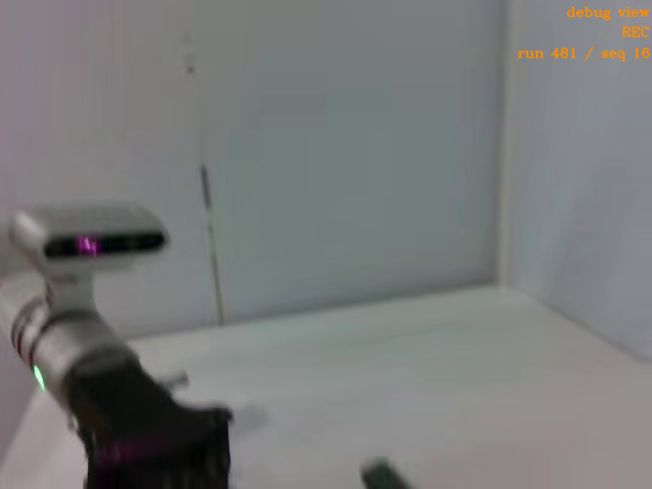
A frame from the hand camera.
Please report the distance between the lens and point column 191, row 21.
63.7 cm
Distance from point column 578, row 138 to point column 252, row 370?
42.6 cm
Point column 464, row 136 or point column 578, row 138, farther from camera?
point column 464, row 136
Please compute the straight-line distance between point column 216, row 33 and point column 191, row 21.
2.7 cm
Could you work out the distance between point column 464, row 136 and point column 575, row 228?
17.4 cm
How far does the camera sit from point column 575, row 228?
69.3 cm
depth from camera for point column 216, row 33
64.7 cm
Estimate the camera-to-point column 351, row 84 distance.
70.2 cm
